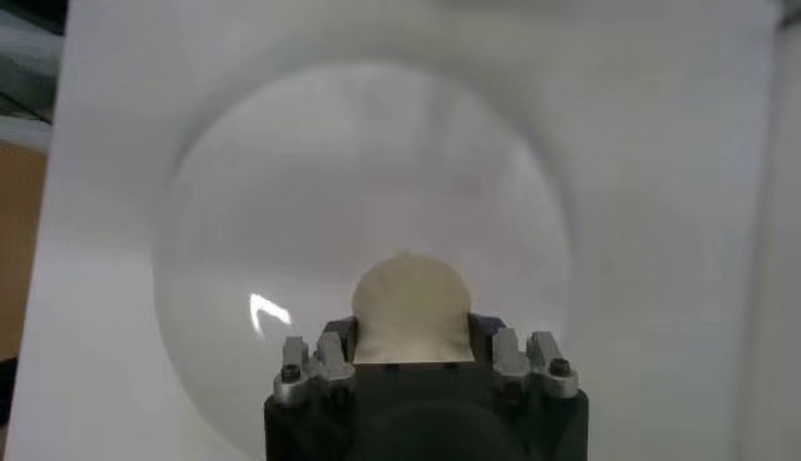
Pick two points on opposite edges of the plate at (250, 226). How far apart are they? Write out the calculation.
Real size ~ 32.1 cm
Edges: (157, 310), (537, 161)
Size in the image = sqrt((537 - 157)**2 + (310 - 161)**2) = 408 px
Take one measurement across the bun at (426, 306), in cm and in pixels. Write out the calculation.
Real size ~ 6.6 cm
Edges: (352, 309), (471, 305)
Size in the image = sqrt((471 - 352)**2 + (309 - 305)**2) = 119 px
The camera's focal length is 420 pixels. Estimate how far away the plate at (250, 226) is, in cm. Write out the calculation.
Depth = focal length * real size / size in the image = 420 * 32.1 / 408 = 33.0 cm
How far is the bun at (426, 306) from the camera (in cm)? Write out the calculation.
Depth = focal length * real size / size in the image = 420 * 6.6 / 119 = 23.3 cm
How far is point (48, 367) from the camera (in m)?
0.309
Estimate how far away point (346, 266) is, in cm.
33.1
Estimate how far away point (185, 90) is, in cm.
32.4
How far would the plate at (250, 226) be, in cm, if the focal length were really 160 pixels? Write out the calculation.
Depth = focal length * real size / size in the image = 160 * 32.1 / 408 = 12.6 cm
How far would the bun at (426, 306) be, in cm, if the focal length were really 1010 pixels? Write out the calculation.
Depth = focal length * real size / size in the image = 1010 * 6.6 / 119 = 56.0 cm
